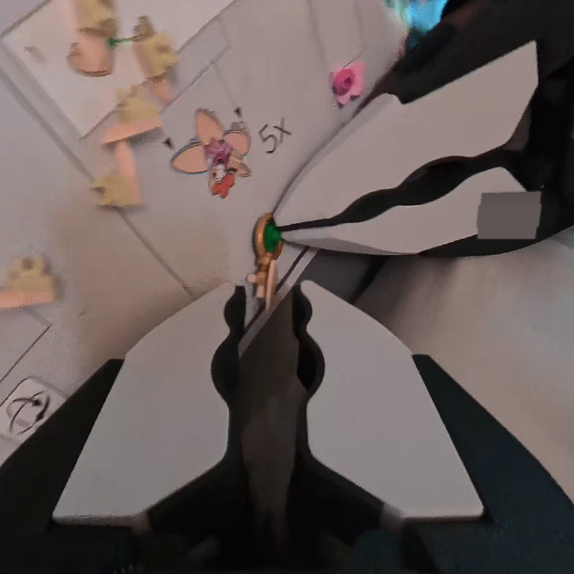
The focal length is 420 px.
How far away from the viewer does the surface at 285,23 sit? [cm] 14.6 cm.
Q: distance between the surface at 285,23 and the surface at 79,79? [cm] 7.6 cm.
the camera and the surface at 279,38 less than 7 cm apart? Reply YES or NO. NO.
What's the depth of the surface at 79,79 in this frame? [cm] 10.2 cm.
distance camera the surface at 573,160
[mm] 148 mm.
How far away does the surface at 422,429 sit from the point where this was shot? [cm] 7.6 cm.
